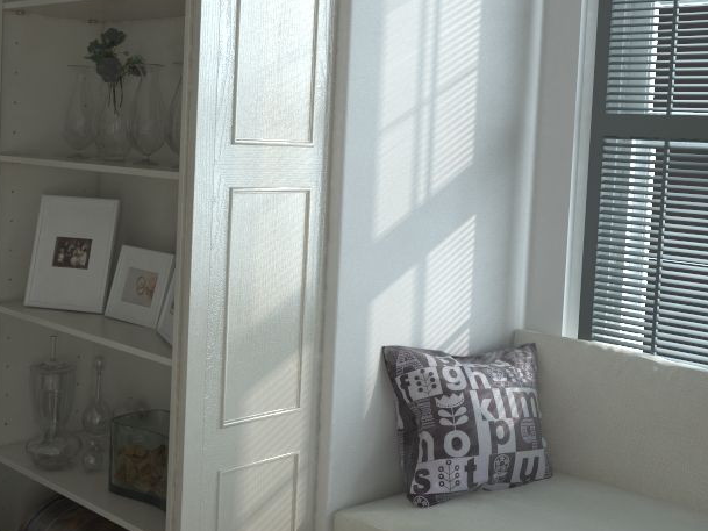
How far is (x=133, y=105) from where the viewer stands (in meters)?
2.53

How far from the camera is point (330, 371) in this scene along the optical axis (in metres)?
2.41

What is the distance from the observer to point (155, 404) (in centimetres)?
286

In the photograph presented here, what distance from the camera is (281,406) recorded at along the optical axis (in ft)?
7.71

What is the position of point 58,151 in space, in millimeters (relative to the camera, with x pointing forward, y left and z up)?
(2883, 841, 323)

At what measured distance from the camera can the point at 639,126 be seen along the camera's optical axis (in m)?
2.69

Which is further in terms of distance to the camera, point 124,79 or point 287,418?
point 124,79

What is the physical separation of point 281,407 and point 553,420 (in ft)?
2.63

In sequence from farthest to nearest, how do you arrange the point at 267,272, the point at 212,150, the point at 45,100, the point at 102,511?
the point at 45,100 > the point at 102,511 > the point at 267,272 > the point at 212,150

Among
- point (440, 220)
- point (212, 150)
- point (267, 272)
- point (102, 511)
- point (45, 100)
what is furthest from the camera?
point (45, 100)

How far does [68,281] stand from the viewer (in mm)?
2746

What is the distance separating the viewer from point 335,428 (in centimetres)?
244

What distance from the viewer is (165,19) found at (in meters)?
2.74

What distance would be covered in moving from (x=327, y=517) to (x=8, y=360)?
104 centimetres

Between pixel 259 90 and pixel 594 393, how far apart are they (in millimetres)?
1194

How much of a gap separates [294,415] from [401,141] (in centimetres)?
70

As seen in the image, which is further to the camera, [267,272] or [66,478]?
[66,478]

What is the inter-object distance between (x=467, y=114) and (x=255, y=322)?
83cm

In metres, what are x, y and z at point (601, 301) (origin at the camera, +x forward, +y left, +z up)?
(2.81, -0.66, -0.09)

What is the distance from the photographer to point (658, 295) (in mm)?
2692

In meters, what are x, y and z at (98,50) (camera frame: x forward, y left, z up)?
(2.62, 0.67, 0.56)

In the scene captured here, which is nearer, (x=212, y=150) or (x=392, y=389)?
(x=212, y=150)

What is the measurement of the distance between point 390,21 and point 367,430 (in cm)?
98
